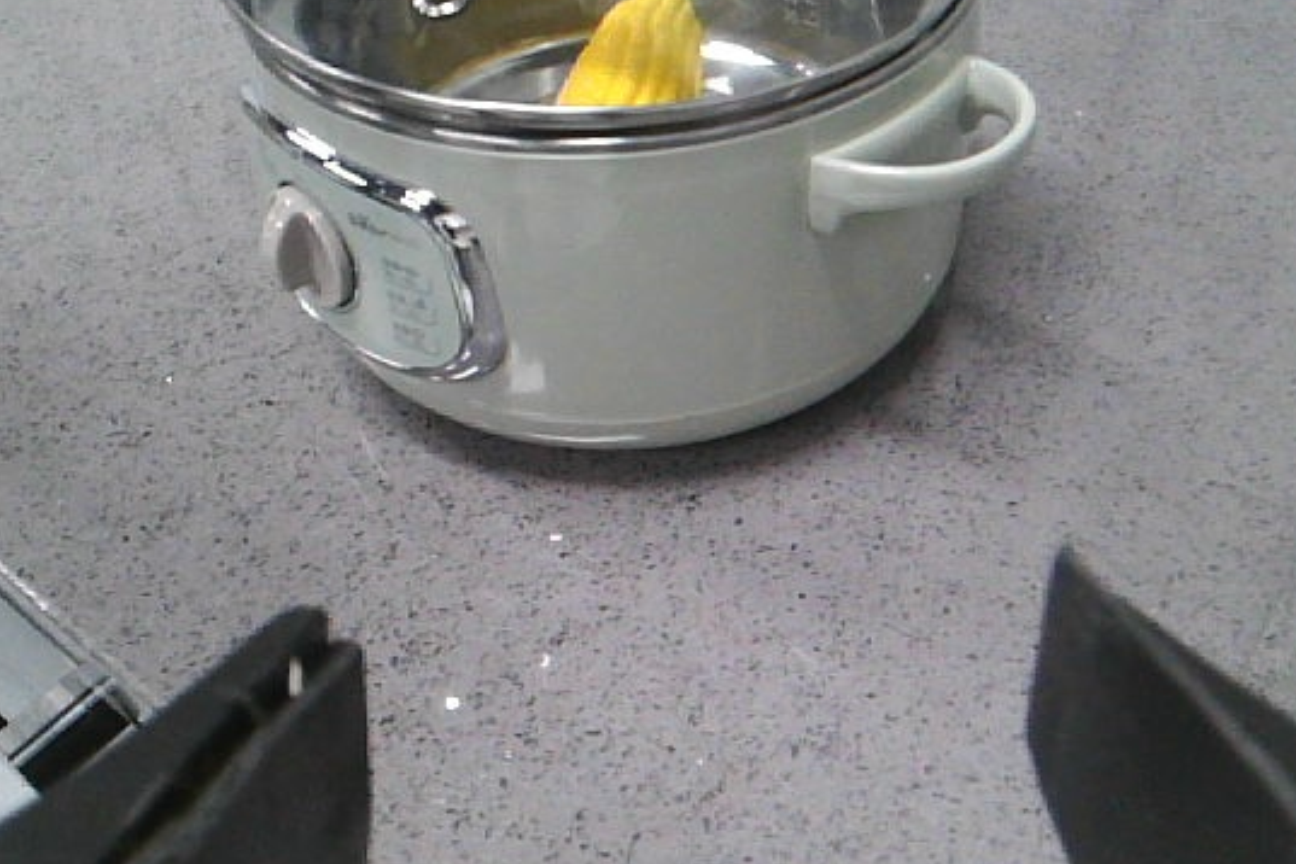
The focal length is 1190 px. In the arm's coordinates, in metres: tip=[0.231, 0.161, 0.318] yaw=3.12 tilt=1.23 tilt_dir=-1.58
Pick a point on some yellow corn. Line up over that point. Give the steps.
Yellow corn: pixel (640, 59)
Where the gripper would land: below the image
Gap right in the image ≈ -0.019 m
Gap up in the image ≈ 0.325 m
Image right, in the arm's axes = (cos(yaw), sin(yaw)) = (cos(3.12), sin(3.12)) = (-1.000, 0.022)
Image up, in the arm's axes = (-sin(yaw), cos(yaw)) = (-0.022, -1.000)
Move = gap right * image right + gap up * image up = -0.019 * (-1.000, 0.022) + 0.325 * (-0.022, -1.000) = (0.012, -0.325) m
Target = tip + move = (0.231, 0.161) + (0.012, -0.325) = (0.243, -0.164) m
Length of the move = sqrt(0.012^2 + (-0.325)^2) = 0.325 m
Lined up before moving (within 0.02 m)? 0.325 >= 0.02, so no
